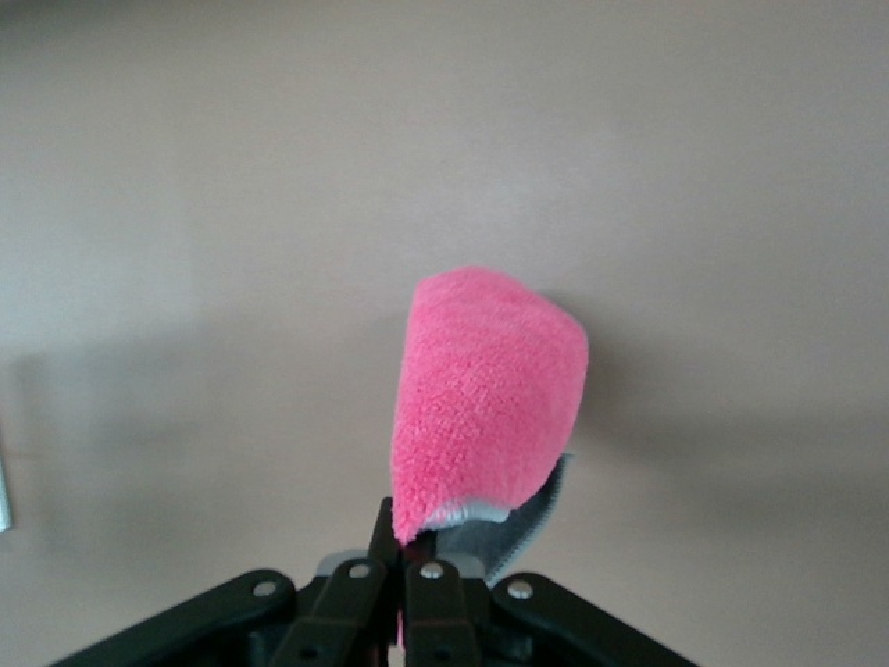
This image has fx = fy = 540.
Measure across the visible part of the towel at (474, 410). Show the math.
Physical span ≈ 6.4 cm
Opposite edges: (396, 399), (573, 425)
Span in pixels = √((573 - 396)² + (425 - 399)²) = 179 px
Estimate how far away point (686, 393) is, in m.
0.454
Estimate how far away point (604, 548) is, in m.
0.484
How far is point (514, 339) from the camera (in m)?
0.195
